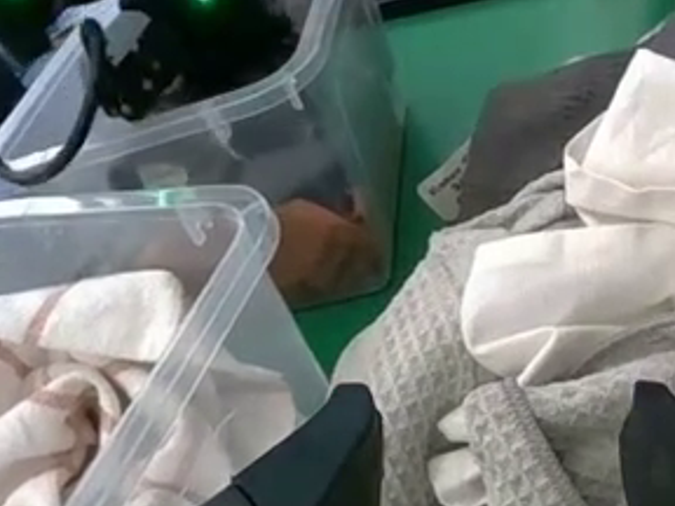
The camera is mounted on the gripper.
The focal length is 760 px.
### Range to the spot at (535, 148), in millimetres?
~410 millimetres

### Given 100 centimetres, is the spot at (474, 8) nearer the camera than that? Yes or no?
yes

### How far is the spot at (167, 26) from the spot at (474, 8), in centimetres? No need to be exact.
~37 centimetres

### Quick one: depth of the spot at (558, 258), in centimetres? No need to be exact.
~28 centimetres

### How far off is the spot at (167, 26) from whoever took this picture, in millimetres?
~393 millimetres

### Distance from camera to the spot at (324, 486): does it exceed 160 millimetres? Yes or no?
no

